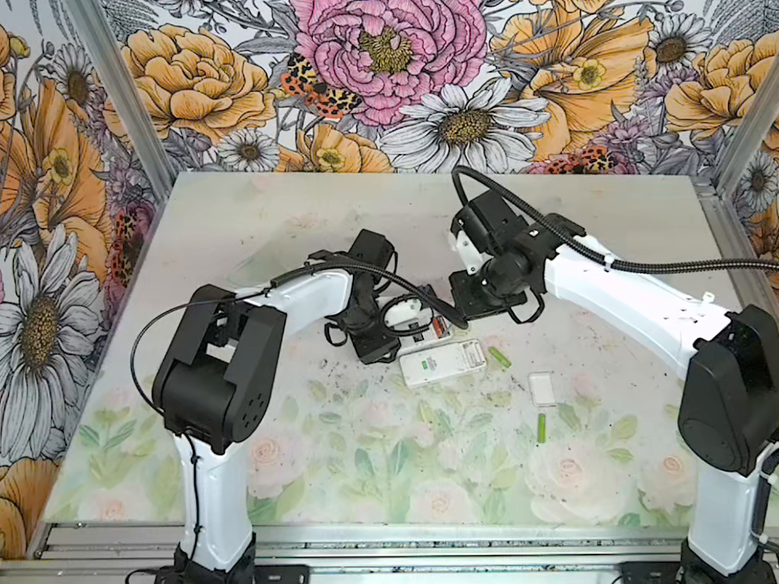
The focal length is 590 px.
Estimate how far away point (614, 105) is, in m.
1.13
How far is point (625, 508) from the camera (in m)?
0.83
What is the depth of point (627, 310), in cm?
55.9
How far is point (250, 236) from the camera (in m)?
1.15
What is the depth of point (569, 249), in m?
0.61
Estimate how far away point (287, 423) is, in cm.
91.3
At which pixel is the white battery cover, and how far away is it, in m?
(542, 391), 0.942 m
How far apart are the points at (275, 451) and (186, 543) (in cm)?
25.0
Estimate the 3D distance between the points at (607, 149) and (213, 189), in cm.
83.5
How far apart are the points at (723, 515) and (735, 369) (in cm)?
21.3
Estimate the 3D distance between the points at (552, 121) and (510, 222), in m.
0.52
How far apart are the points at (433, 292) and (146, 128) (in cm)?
66.6
